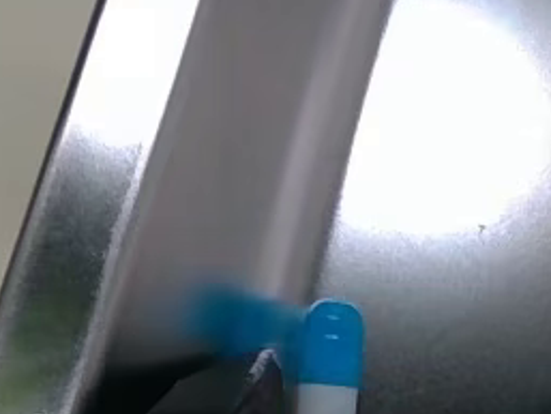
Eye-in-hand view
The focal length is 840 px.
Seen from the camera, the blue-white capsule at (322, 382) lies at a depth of 9.9cm.
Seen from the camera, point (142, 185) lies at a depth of 8.2cm.
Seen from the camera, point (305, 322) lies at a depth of 10.3cm.
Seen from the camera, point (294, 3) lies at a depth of 10.6cm.
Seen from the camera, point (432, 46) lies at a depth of 11.8cm.
